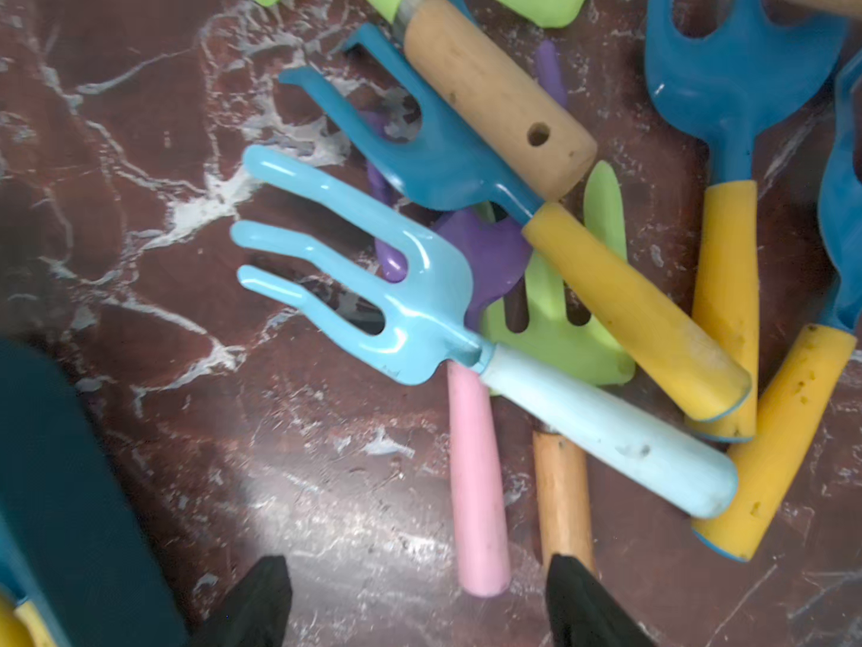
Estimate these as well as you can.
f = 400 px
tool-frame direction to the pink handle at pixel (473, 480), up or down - Down
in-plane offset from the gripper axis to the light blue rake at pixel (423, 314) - 2 mm to the right, 25 mm up
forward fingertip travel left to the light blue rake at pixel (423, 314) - 93 mm
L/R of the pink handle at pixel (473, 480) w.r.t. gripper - Right
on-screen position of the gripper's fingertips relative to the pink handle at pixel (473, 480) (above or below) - Below
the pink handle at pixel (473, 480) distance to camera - 179 mm
